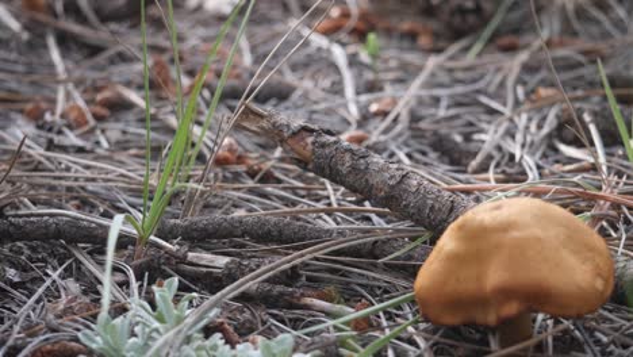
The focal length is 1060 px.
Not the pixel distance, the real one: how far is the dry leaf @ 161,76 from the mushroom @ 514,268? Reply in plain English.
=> The distance separating the dry leaf @ 161,76 and the mushroom @ 514,268 is roughly 10.7 inches.
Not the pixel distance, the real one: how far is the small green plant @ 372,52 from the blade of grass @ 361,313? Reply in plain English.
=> The distance separating the small green plant @ 372,52 and the blade of grass @ 361,313 is roughly 9.4 inches.
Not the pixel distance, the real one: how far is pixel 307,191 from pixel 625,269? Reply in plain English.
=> The distance separating pixel 307,191 and pixel 625,269 is roughly 5.0 inches.
